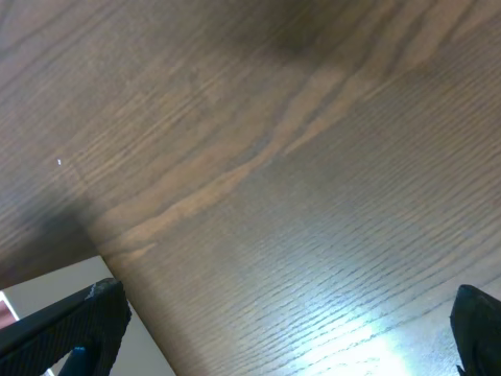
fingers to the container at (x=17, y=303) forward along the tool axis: 0.100 metres
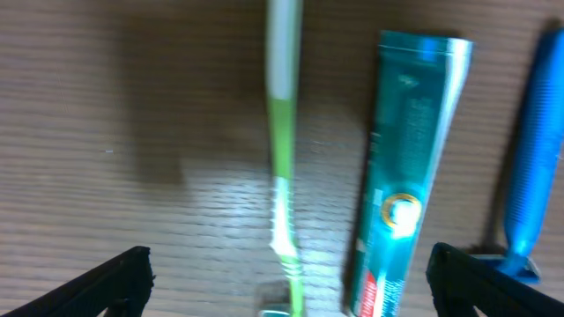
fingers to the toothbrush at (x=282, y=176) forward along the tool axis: 0.034 metres
